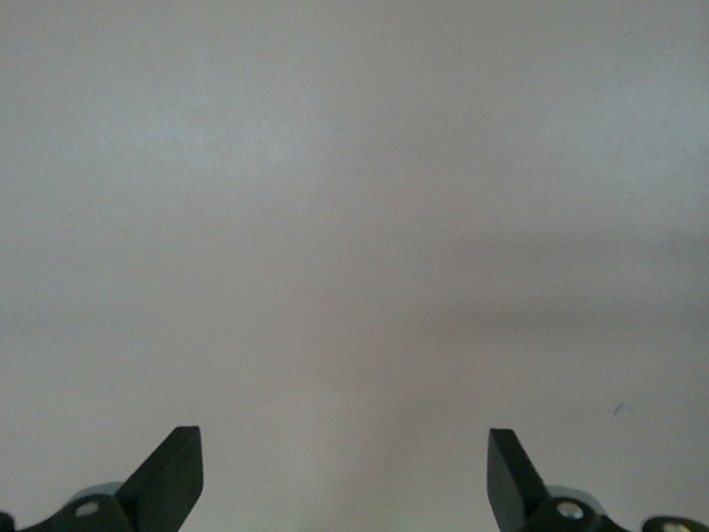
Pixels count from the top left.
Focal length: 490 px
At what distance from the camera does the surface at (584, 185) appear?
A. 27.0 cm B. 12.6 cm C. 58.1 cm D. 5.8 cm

C.

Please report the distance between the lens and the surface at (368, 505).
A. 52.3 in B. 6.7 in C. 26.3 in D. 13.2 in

C.

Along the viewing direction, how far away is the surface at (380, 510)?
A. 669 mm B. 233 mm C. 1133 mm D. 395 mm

A.

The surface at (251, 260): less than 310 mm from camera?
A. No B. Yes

A.

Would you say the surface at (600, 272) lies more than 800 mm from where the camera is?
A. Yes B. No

B.

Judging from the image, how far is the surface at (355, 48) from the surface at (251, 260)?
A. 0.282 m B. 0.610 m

A.

